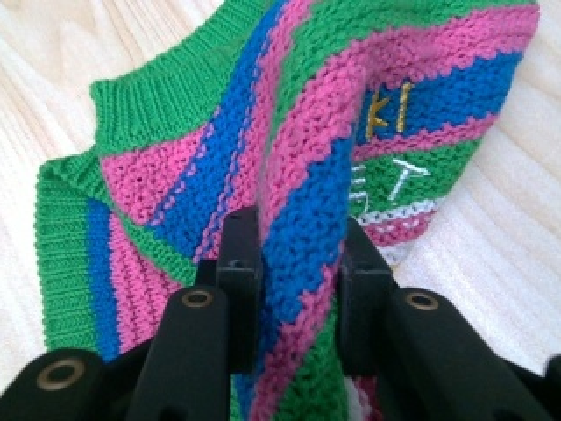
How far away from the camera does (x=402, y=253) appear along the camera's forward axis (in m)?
0.104

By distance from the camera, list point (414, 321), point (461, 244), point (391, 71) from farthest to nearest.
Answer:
1. point (461, 244)
2. point (391, 71)
3. point (414, 321)

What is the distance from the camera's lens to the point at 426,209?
10.3cm

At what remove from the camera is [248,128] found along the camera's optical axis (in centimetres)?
9.8

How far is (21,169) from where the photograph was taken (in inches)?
5.16

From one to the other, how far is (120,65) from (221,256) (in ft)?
0.342

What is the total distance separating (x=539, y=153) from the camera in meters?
0.128

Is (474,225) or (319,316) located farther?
(474,225)

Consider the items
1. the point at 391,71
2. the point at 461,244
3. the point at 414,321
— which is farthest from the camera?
the point at 461,244

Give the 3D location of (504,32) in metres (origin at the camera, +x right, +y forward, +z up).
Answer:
(0.057, 0.102, 0.046)

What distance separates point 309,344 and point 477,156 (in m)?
0.090

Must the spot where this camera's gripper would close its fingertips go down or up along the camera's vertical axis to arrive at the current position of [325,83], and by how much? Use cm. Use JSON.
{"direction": "up", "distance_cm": 3.2}

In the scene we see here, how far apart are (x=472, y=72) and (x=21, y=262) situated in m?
0.149

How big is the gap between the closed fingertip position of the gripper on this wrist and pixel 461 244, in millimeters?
57

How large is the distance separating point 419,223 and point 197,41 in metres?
0.094

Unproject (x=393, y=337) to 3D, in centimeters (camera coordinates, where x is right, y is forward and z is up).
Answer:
(1.8, 6.4, -2.1)

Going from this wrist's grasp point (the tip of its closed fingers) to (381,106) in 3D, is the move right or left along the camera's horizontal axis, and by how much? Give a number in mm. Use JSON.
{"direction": "right", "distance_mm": 27}

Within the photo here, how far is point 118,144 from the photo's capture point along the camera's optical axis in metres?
0.108

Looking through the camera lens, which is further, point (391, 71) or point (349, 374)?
point (391, 71)

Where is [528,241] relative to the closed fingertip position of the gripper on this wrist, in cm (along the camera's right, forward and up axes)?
(7.6, 0.9, -0.3)

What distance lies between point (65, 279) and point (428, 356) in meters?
0.099

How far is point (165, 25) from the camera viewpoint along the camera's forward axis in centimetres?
14.3

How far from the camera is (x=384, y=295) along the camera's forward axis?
0.072 m

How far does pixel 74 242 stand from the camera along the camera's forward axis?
0.105m

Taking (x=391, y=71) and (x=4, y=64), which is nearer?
(x=391, y=71)

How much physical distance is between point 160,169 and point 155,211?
0.013m

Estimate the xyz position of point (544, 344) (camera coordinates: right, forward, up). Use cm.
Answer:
(7.5, 11.5, -3.8)
